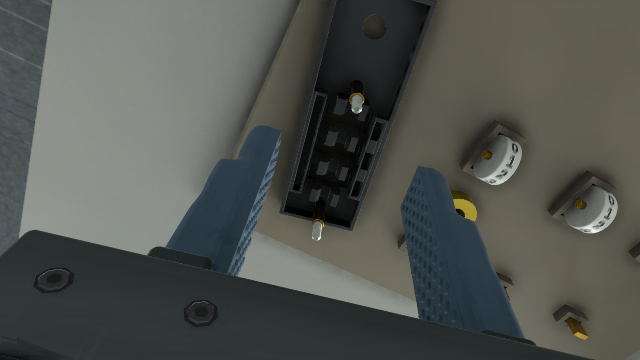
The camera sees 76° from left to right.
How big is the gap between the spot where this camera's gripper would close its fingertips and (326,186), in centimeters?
5.4

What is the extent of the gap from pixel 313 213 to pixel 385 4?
0.10m

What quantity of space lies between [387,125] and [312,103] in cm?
3.5

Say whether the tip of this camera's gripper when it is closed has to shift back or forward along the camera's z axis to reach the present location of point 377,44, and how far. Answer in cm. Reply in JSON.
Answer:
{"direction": "forward", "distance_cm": 2.0}

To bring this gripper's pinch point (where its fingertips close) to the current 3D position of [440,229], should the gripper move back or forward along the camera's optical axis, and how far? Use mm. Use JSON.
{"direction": "back", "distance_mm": 37}

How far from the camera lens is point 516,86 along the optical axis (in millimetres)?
180

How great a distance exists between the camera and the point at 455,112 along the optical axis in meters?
0.19

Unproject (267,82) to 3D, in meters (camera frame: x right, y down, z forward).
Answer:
(-0.024, -0.045, 0.187)

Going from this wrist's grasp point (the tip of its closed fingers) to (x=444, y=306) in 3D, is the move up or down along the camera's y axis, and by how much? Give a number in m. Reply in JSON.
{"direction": "down", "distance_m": 0.034}

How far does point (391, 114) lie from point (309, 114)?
0.04 m

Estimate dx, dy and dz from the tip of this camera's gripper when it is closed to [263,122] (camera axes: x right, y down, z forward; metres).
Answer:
(-0.036, -0.024, 0.045)

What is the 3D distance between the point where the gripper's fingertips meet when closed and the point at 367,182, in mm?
50

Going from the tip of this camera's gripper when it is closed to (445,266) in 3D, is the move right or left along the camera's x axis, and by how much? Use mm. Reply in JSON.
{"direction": "right", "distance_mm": 23}

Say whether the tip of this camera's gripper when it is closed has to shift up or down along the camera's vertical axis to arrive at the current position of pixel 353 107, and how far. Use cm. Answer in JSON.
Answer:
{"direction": "up", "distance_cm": 2.4}

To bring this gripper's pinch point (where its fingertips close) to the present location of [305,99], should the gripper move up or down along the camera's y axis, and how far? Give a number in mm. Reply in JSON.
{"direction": "up", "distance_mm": 34}

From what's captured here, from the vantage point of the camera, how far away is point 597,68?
174 millimetres

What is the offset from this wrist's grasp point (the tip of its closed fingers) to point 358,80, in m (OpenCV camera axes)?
(0.008, -0.040, 0.027)

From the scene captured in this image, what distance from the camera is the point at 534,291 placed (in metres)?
0.24

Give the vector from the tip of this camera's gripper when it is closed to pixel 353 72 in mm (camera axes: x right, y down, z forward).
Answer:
(6, -44, 27)

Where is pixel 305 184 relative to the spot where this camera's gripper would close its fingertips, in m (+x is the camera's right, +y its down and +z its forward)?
(-0.016, 0.006, 0.057)
